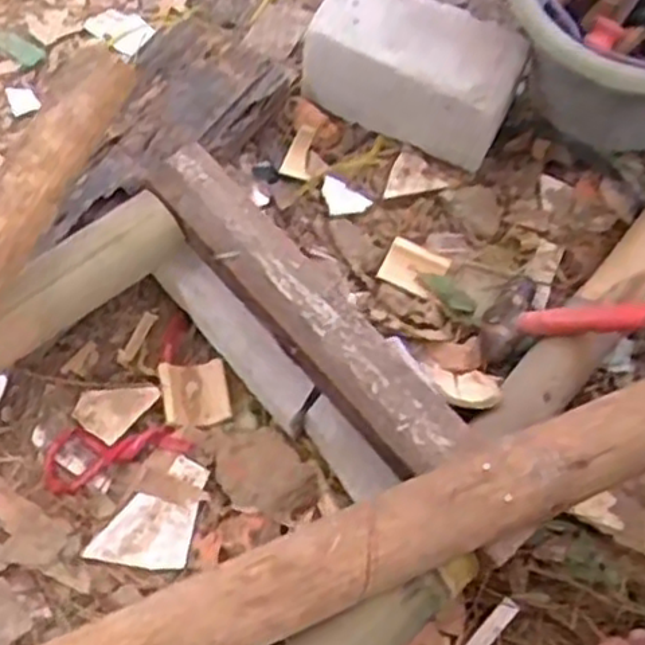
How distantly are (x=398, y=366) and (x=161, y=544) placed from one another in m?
0.248

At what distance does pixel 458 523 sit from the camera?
0.588 m

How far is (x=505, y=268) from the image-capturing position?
2.785 feet

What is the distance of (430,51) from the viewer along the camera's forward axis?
0.813 m

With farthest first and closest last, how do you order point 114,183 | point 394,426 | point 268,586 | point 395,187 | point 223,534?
1. point 395,187
2. point 114,183
3. point 223,534
4. point 394,426
5. point 268,586

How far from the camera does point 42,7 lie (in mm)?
962

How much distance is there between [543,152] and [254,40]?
13.31 inches

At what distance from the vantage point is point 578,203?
2.878 ft

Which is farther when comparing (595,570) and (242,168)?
(242,168)

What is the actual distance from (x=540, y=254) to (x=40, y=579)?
54.7cm

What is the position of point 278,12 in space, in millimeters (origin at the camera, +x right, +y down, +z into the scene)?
(-49, -348, 975)

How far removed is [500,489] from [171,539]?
11.03 inches

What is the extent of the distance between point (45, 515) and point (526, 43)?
0.608m

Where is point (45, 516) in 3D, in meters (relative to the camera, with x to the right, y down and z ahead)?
(-0.231, 0.162, 0.713)

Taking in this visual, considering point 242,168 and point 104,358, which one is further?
point 242,168

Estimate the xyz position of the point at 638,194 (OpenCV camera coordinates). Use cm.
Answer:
(31.3, -12.7, 87.3)

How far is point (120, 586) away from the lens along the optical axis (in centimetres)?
69.6

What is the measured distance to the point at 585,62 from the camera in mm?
751

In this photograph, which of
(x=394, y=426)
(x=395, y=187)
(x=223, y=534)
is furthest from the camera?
(x=395, y=187)

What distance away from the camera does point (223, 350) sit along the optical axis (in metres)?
0.758

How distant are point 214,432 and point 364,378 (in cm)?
16.5

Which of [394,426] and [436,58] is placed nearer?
[394,426]

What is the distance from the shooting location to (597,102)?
0.834 m
